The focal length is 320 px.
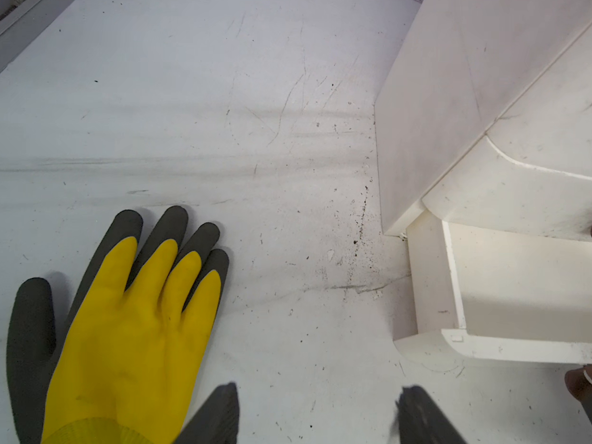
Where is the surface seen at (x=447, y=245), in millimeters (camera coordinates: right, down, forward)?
(116, 17, 236)

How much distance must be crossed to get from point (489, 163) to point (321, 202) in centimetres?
16.8

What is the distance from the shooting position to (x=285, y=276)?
286mm

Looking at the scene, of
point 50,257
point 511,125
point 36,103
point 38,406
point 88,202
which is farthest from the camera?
point 36,103

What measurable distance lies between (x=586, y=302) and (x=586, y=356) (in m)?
0.138

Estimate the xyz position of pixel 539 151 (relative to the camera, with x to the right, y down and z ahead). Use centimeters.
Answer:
(13.1, -3.5, 16.1)

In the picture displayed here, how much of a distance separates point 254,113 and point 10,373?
10.91 inches

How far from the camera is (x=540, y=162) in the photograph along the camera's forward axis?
168 millimetres

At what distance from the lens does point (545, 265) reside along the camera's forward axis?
12.75 inches

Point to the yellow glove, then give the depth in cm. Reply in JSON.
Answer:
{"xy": [131, 336], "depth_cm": 23.1}

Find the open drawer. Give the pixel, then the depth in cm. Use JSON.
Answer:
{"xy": [567, 351], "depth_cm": 21.3}

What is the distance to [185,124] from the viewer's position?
33.6 cm

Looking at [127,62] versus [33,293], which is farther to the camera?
[127,62]

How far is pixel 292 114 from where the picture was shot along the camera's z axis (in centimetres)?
36.0

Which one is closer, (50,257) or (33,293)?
(33,293)

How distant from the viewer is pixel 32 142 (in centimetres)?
30.7

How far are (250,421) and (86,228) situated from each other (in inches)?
7.74

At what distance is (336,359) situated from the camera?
264mm

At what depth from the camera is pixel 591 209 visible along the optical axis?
20.6cm
